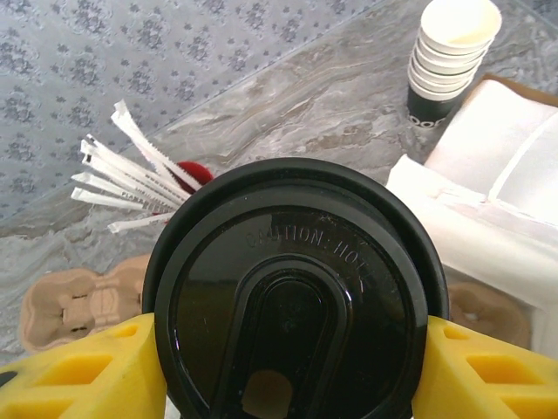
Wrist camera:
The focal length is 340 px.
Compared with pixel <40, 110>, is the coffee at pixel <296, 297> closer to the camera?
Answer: Yes
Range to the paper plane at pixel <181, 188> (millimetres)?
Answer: Paper plane not visible
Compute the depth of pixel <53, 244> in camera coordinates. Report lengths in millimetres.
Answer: 612 mm
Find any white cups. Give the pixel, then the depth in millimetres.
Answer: <453, 52>, 402 mm
